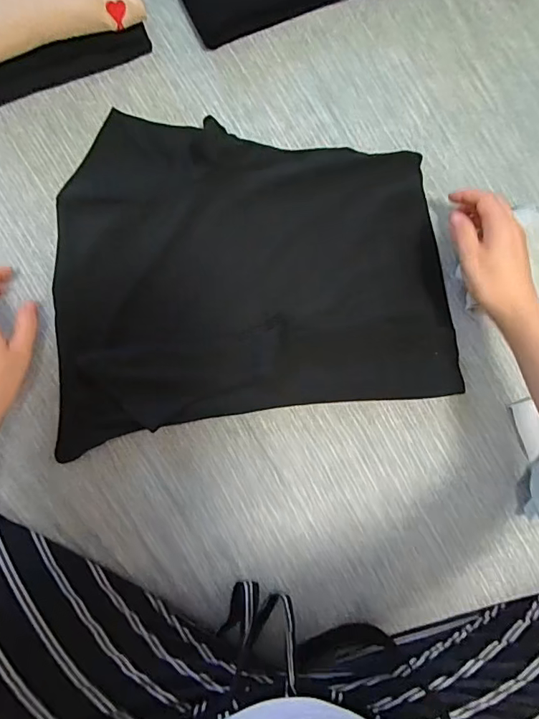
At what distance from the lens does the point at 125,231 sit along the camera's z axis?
0.468 m

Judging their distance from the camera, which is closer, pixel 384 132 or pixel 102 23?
pixel 102 23

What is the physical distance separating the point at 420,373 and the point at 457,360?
5.2 centimetres

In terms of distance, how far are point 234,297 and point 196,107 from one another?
216 mm

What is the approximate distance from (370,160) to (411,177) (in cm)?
4.9

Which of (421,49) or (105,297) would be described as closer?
(105,297)

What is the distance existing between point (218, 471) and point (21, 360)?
0.227 meters

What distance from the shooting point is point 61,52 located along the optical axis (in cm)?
44.7

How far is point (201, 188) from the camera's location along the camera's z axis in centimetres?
48.2

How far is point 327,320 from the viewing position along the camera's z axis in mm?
505

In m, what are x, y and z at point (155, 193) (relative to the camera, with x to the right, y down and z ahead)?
(-0.122, -0.176, 0.474)

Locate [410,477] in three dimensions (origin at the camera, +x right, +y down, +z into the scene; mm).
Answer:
(153, 128, 513)

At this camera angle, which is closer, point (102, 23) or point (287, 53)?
point (102, 23)

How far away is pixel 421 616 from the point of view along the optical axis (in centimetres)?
53.5

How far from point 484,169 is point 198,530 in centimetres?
51.2

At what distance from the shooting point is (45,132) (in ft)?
1.567

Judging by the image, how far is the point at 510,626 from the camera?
514 mm

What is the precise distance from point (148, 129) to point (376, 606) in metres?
0.580

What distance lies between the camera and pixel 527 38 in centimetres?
52.9

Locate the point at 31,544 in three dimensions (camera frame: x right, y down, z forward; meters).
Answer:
(-0.251, 0.194, 0.476)

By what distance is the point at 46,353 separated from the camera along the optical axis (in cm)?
47.6
